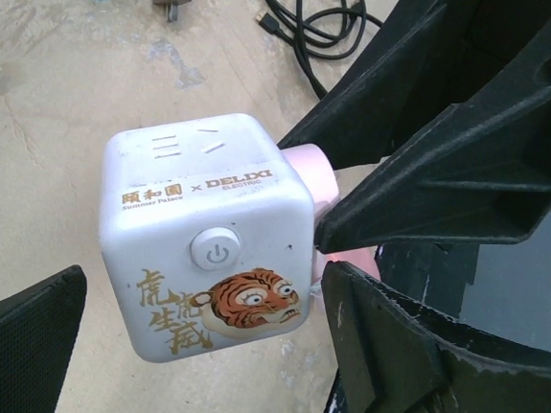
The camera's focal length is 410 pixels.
Measured from the camera, is pixel (x=313, y=310) farther than pixel (x=480, y=270)? (yes/no) -> no
Give me the depth of pixel (x=354, y=344). [cm] Just the number. -> 12.0
Depth reading at pixel (x=381, y=347), in cm? Just the number. -> 10.2
